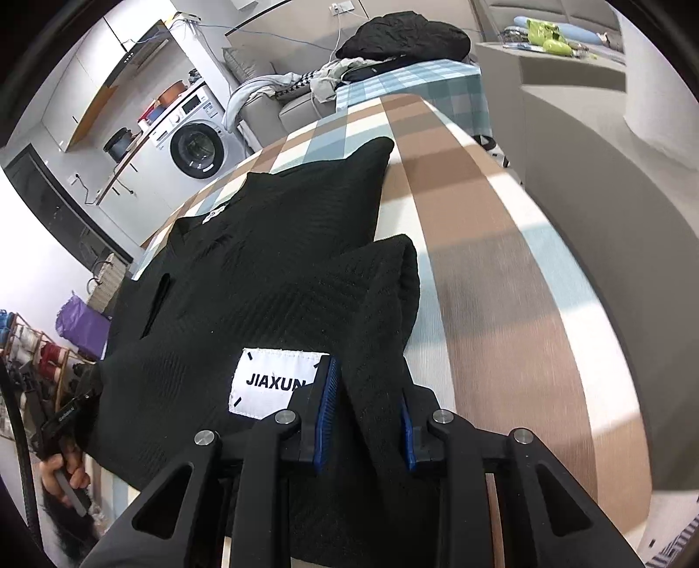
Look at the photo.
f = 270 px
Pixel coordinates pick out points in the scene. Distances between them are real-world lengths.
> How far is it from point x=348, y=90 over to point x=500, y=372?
About 1409 mm, straight-line.
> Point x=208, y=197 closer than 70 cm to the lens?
yes
